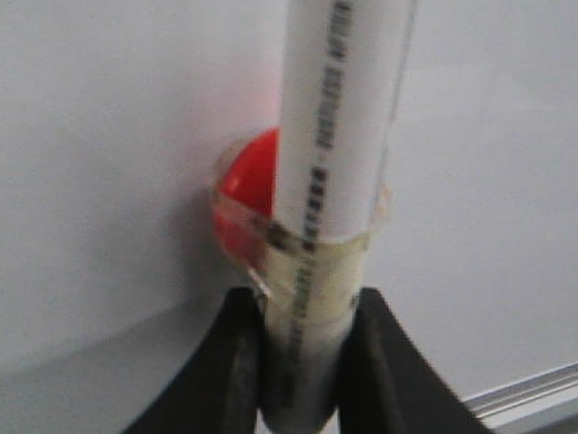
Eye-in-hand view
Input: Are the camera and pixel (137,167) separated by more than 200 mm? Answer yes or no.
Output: No.
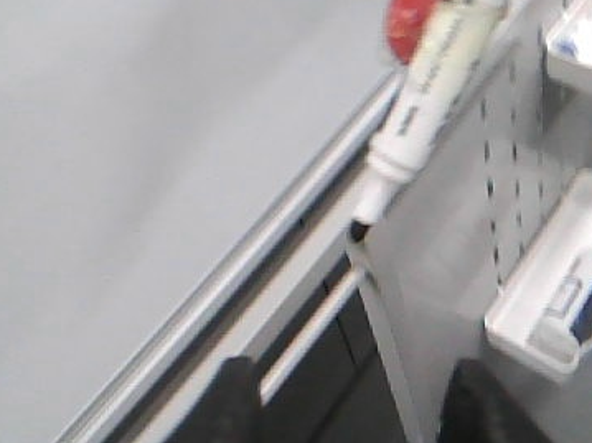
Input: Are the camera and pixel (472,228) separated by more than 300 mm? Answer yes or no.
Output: Yes.
